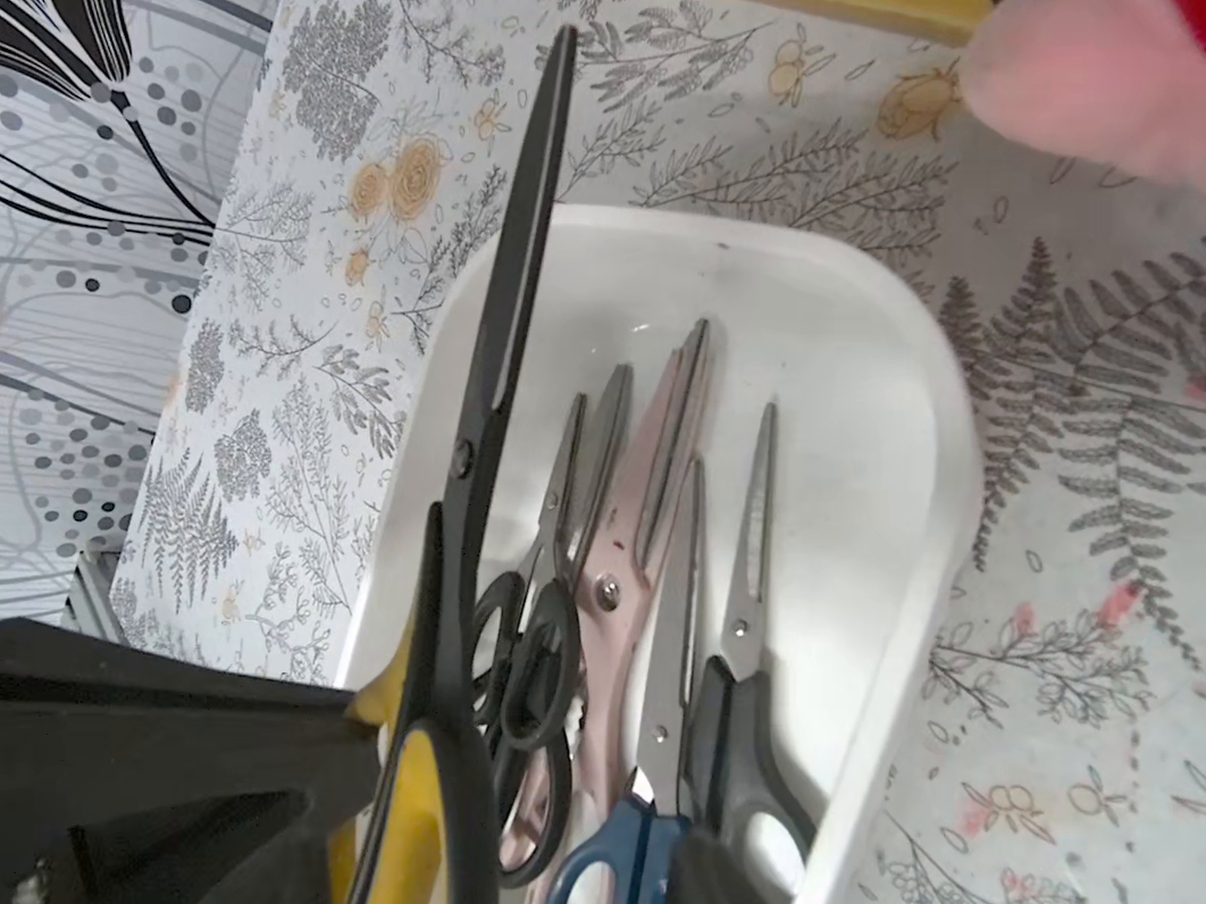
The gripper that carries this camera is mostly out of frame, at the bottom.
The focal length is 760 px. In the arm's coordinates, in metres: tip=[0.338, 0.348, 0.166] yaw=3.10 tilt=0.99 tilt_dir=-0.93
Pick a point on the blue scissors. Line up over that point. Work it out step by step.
Blue scissors: pixel (646, 826)
Where the gripper would land: (898, 764)
Offset right in the picture ≈ -0.067 m
Offset up in the picture ≈ -0.022 m
Picture right, in the arm's axes = (cos(yaw), sin(yaw)) = (cos(3.10), sin(3.10)) = (-0.999, 0.042)
Picture up, in the arm's axes = (-sin(yaw), cos(yaw)) = (-0.042, -0.999)
Move = offset right * picture right + offset up * picture up = -0.067 * (-0.999, 0.042) + (-0.022) * (-0.042, -0.999) = (0.068, 0.019) m
New position = tip + move = (0.338, 0.348) + (0.068, 0.019) = (0.406, 0.367) m
Distance to move = sqrt(0.068^2 + 0.019^2) = 0.071 m
Lined up already (within 0.02 m)? 0.071 >= 0.02, so no
